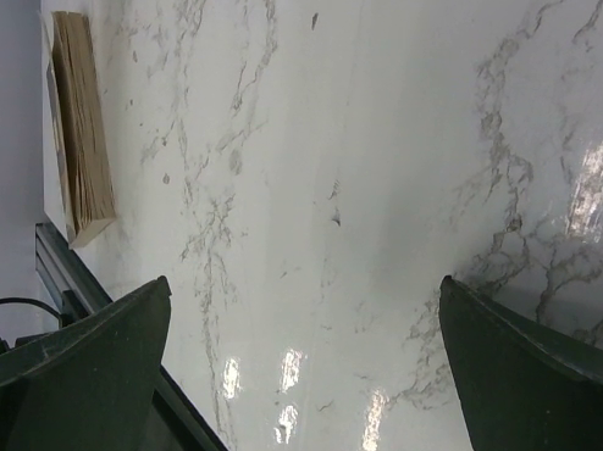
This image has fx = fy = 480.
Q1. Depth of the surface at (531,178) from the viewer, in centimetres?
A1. That's 12.9 cm.

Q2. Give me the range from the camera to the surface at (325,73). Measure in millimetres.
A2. 193 mm, roughly.

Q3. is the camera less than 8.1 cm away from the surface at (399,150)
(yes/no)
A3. No.

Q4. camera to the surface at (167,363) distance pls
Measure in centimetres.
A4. Somewhere near 34.7 cm.

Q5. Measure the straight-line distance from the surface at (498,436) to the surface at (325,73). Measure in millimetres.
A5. approx 145 mm

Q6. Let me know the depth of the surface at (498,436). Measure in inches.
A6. Around 4.1 in.

